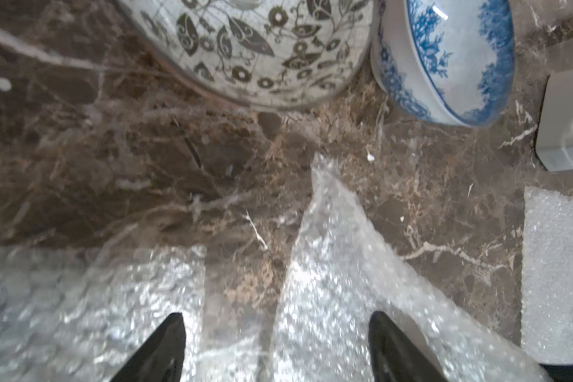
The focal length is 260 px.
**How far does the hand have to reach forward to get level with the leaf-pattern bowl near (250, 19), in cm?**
11 centimetres

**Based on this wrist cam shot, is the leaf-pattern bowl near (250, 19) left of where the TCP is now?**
yes

